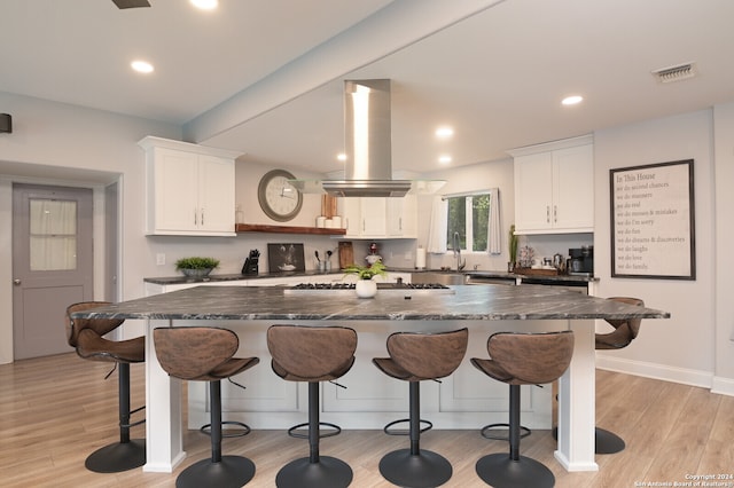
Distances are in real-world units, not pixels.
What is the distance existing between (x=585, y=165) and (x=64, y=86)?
527cm

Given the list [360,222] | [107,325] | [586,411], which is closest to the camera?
[586,411]

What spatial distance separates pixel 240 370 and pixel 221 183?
3.33 meters

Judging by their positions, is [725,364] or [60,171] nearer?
[725,364]

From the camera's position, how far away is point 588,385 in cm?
227

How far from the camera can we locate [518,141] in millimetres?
4625

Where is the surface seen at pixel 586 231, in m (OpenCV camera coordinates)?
(2.44, -0.13, 4.45)

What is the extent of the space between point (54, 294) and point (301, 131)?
140 inches

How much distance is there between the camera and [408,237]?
637 cm

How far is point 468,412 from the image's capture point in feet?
9.10

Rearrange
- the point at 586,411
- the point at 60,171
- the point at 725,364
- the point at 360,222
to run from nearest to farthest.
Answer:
1. the point at 586,411
2. the point at 725,364
3. the point at 60,171
4. the point at 360,222

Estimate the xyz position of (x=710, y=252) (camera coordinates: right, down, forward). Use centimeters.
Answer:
(310, 8, 362)

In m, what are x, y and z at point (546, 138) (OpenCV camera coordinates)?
(2.01, -1.19, 4.48)

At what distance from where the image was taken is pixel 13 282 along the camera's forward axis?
4469mm

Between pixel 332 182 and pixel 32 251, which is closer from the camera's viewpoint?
pixel 332 182

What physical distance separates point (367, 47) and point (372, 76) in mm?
252

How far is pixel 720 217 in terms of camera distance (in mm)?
3518

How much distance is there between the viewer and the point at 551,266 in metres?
4.91

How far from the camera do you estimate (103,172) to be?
437cm

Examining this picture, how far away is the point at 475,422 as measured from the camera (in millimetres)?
2770

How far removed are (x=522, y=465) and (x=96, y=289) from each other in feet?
16.9

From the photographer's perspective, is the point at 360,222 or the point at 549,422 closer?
the point at 549,422

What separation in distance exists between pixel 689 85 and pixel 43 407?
5.65m
